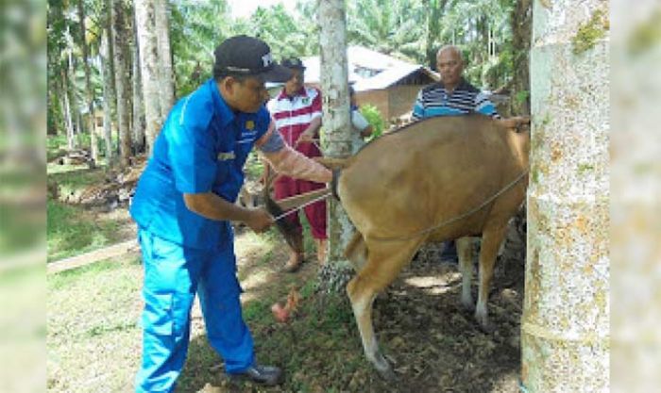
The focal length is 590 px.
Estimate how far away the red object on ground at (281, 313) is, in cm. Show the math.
Endpoints: (279, 303), (279, 322)
Physical size ≈ 13.8 cm
Size in pixels = 322 - 303 = 19 px
Distance from the camera = focal length · physical size / size in pixels = 590 · 13.8 / 19 = 428.5 cm
